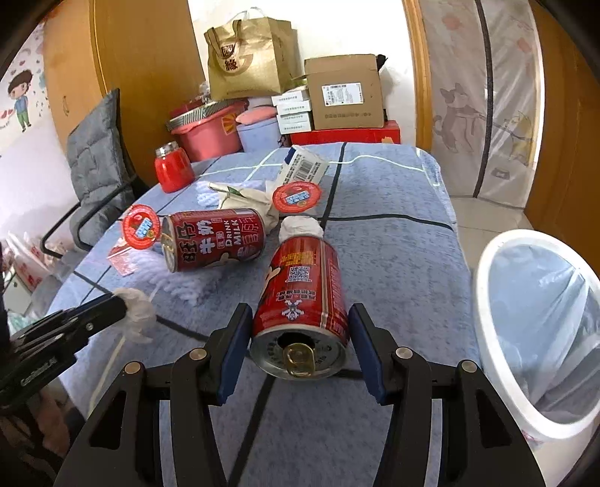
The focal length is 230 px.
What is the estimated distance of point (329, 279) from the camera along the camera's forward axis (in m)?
0.122

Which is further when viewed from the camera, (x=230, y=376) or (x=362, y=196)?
(x=362, y=196)

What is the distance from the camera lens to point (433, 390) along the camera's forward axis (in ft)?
0.198

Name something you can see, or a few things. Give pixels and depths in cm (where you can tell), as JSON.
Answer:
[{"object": "red drink can", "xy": [300, 292], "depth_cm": 10.9}, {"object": "plastic liner", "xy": [525, 299]}]

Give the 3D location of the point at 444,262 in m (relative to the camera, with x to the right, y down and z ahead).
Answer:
(0.132, 0.009, 0.177)

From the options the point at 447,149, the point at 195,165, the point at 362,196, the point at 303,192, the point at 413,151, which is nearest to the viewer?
the point at 303,192

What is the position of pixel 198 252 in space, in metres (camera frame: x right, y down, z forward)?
(-0.077, 0.000, 0.167)

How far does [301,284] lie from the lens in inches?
4.49

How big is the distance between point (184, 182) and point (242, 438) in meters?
0.477

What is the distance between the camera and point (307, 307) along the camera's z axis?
10.1cm

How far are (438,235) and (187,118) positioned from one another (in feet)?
2.900

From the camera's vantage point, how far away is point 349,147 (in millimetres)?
417

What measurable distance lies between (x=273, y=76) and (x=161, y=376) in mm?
835

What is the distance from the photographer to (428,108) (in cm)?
65.8

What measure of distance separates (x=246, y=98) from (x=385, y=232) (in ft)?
3.284

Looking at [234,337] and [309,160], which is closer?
[234,337]

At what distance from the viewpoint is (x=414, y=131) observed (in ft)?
2.475

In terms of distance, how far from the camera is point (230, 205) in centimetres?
25.5
